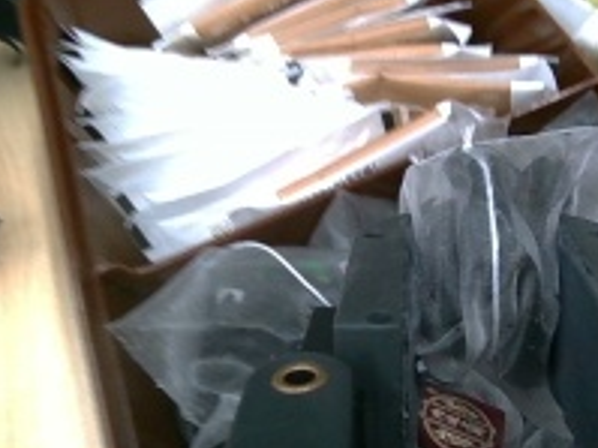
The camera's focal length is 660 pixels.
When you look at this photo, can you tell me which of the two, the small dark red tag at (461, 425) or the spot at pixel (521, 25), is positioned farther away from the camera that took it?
spot at pixel (521, 25)
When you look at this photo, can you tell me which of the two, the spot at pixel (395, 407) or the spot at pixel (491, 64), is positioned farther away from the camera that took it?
spot at pixel (491, 64)
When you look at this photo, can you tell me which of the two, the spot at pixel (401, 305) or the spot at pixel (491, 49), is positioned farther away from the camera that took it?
spot at pixel (491, 49)
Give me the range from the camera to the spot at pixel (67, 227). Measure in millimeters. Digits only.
150
